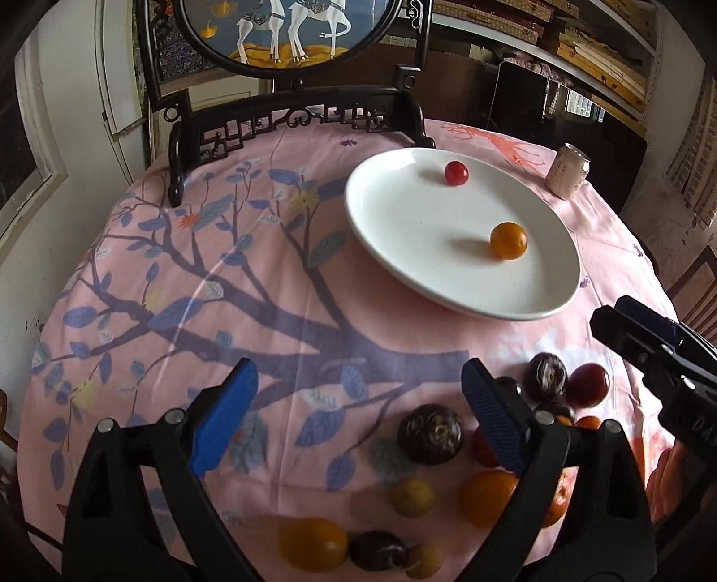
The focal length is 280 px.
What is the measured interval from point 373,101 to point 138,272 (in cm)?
39.5

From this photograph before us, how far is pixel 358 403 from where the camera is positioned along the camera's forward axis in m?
0.16

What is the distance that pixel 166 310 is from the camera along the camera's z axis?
194 mm

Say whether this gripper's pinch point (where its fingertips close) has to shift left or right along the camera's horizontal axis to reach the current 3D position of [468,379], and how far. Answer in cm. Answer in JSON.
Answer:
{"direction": "right", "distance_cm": 4.7}

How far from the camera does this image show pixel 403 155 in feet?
0.99

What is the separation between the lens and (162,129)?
0.86 meters

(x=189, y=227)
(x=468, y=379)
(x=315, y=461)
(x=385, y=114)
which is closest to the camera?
(x=468, y=379)

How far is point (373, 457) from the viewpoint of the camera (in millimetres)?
143

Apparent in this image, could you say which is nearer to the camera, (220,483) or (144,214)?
(220,483)

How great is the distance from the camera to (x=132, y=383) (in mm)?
150

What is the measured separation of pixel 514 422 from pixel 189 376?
195 mm

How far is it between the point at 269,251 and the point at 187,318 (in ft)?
0.31

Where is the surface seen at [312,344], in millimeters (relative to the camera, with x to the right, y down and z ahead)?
(-32, 42, 187)

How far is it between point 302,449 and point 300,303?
0.11 m

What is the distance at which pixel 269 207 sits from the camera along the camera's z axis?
27.5 centimetres

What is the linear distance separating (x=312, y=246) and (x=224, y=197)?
0.471 feet

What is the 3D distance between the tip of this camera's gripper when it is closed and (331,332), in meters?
0.07

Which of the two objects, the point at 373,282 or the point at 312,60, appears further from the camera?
the point at 312,60

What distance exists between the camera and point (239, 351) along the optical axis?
17.9 cm

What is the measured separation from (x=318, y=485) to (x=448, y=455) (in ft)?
0.26

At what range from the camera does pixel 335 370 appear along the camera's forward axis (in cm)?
17.6

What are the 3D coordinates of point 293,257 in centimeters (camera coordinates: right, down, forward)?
(-5.6, -2.3, 23.4)

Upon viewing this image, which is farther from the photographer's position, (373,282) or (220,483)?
(373,282)

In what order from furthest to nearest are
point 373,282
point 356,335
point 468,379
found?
point 373,282 → point 356,335 → point 468,379

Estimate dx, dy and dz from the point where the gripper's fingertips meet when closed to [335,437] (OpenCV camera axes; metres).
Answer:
(-0.014, 0.059, 0.019)

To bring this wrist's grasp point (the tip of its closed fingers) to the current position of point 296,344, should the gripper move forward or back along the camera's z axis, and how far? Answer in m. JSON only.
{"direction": "forward", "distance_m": 0.055}

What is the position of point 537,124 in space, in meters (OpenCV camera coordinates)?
(1.540, -1.379, 1.707)
